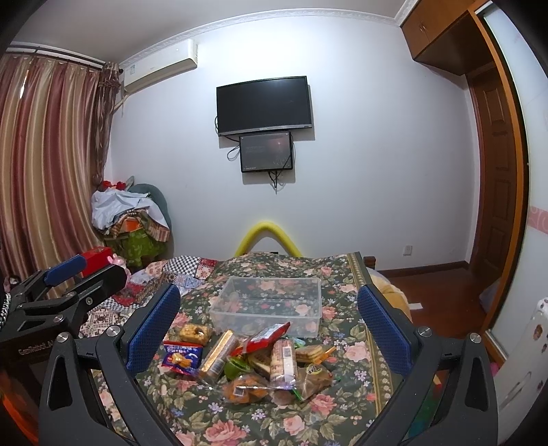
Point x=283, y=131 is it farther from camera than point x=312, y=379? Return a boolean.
True
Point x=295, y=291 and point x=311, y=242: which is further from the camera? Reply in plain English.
That's point x=311, y=242.
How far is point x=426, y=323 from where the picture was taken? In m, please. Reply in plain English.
1.04 metres from the camera.
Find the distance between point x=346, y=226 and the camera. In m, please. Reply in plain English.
It's about 1.63 metres away.
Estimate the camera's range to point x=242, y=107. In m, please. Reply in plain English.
Estimated at 1.43 metres.
